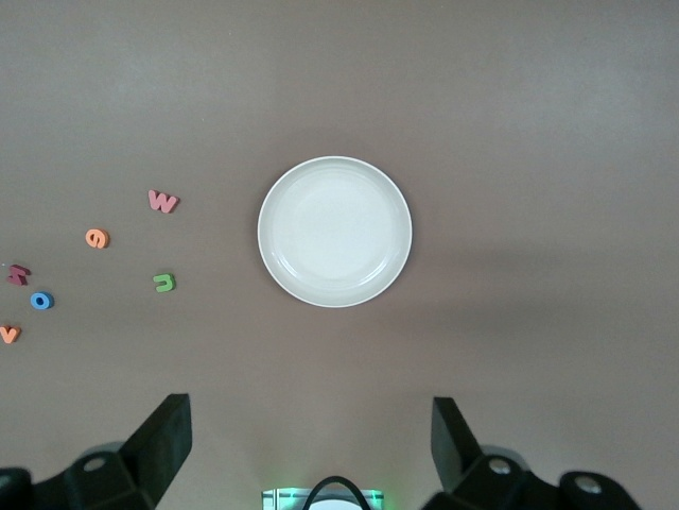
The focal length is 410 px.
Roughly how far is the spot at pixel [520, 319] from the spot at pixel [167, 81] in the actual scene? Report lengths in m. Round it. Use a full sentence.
Taking depth into account, the spot at pixel [520, 319] and the spot at pixel [167, 81] are 0.57 meters apart.
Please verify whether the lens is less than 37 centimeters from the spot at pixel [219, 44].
nope
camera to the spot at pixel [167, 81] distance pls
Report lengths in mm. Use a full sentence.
The spot at pixel [167, 81] is at a depth of 499 millimeters.
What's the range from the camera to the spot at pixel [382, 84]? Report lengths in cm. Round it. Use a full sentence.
From the viewpoint of this photo, the spot at pixel [382, 84] is 50 centimeters away.
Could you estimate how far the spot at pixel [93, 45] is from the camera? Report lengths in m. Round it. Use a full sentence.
The spot at pixel [93, 45] lies at roughly 0.49 meters from the camera.
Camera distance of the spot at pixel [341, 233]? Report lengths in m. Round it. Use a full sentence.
The camera is separated from the spot at pixel [341, 233] by 0.55 meters.
